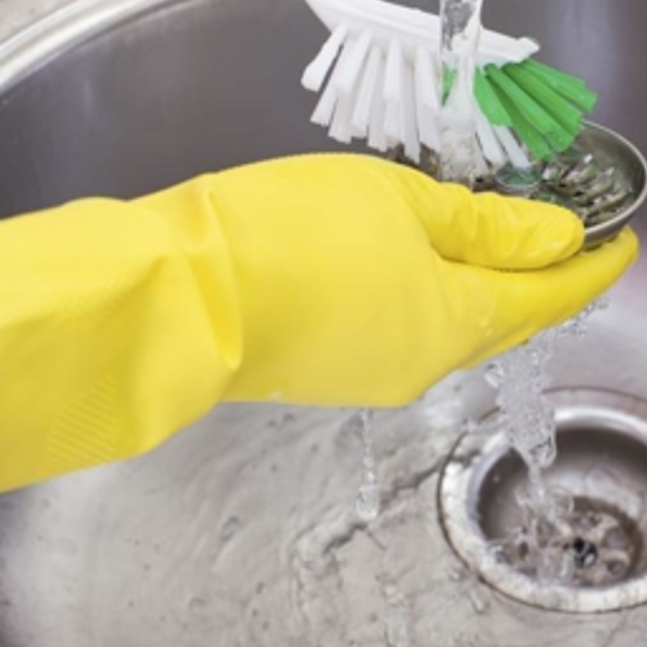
lens-to-drain strainer @ <605, 504> distance: 74.1 centimetres.
the green brush bristle @ <534, 104> grasp width: 2.5 centimetres.
longest side of the white bristle @ <395, 94>: 3.4 centimetres.
the green brush bristle @ <534, 104> longest dimension: 3.6 centimetres.
